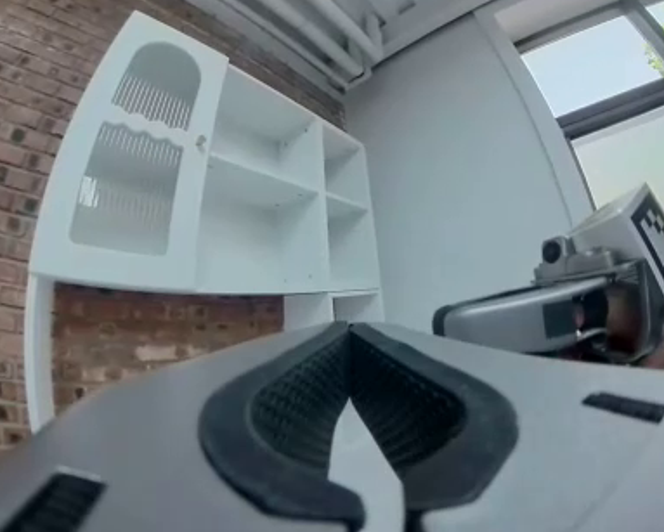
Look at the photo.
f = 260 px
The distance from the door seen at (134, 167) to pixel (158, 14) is eighty-eight centimetres.
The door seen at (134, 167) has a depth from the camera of forty-six centimetres.
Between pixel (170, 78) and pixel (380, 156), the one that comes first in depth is pixel (170, 78).
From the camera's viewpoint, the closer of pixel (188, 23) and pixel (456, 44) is pixel (188, 23).
